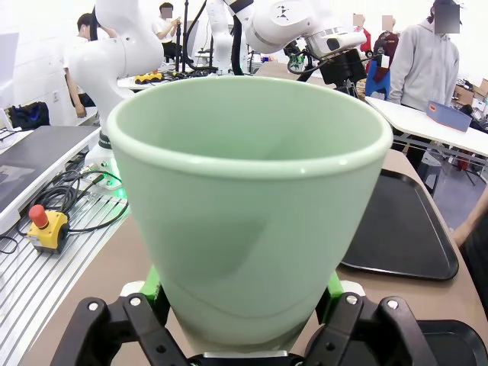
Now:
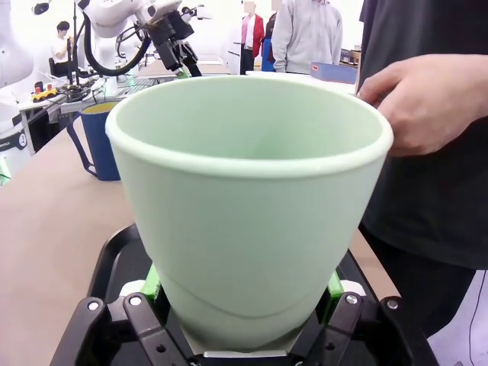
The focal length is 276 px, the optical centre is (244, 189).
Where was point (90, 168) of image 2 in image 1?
hidden
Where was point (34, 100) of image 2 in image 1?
[137, 81]
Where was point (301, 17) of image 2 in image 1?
[423, 50]
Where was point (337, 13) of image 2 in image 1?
[456, 51]
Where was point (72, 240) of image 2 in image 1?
hidden
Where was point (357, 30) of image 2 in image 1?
[462, 64]
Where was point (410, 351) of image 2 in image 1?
on the gripper
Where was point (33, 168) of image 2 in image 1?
hidden
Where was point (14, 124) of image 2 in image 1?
hidden
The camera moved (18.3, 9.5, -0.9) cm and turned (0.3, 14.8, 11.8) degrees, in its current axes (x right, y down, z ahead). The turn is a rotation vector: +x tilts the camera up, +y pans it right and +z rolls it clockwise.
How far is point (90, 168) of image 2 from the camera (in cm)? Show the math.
Match in image 1: hidden, so can't triangulate
Depth by eye ≈ 42.4 cm
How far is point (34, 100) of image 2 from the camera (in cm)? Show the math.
Match in image 1: (137, 81)
Lens distortion: too large to triangulate
Depth by eye ≈ 141.2 cm
